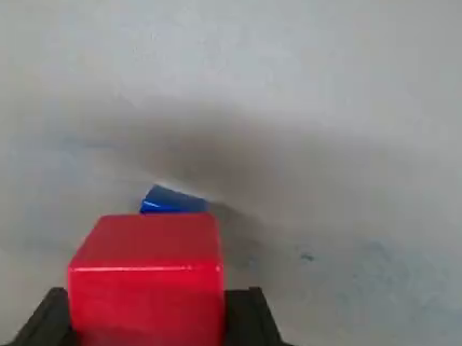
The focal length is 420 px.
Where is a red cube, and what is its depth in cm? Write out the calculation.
Position in the image: (145, 275)
Endpoints: (71, 307), (223, 304)
Size in the image = √((223 - 71)² + (307 - 304)²) = 152 px
Actual size ≈ 4.3 cm
Depth = focal length × actual size / size in the image = 420 × 4.3 / 152 = 11.9 cm
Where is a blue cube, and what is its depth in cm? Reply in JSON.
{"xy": [162, 199], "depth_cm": 21.4}
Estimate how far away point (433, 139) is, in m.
0.22
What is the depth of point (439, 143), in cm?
21.9
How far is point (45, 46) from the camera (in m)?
0.22
